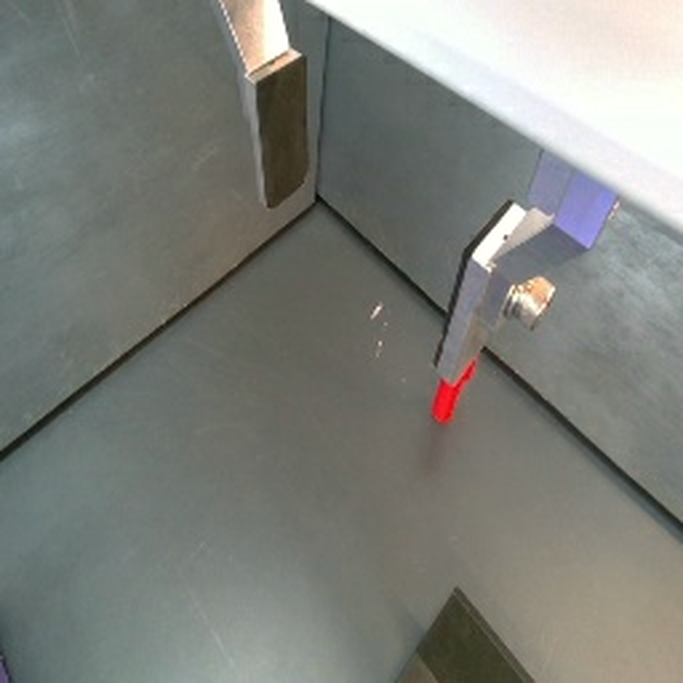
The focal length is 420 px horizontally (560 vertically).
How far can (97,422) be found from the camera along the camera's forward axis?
320 millimetres

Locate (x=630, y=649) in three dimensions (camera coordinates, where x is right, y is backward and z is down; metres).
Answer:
(0.181, -0.253, 0.140)

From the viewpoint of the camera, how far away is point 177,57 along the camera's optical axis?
0.353 m

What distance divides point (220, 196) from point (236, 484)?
19.7cm

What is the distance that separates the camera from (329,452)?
31.1 cm

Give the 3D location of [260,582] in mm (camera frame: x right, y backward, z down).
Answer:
(-47, -268, 115)

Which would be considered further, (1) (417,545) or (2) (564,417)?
(2) (564,417)

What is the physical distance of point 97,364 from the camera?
332 mm

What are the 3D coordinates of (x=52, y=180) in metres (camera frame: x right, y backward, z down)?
(-0.212, -0.311, -0.093)

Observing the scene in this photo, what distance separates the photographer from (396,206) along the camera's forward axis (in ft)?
1.283

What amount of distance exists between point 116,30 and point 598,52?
1.230ft

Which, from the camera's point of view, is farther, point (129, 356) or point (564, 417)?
point (129, 356)

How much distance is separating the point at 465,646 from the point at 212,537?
0.166 meters

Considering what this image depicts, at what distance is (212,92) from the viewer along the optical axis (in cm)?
37.0

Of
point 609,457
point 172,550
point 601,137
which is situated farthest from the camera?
point 609,457

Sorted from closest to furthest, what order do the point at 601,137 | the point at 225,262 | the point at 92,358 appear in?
the point at 601,137 < the point at 92,358 < the point at 225,262

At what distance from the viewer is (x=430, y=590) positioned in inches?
10.51

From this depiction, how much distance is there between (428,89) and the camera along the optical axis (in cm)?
36.7

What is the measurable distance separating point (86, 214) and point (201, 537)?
207 mm

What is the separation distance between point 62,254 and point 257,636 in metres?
0.253

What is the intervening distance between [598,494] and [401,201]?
23.9 centimetres

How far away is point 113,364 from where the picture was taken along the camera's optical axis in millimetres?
341

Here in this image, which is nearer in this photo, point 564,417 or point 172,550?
point 172,550
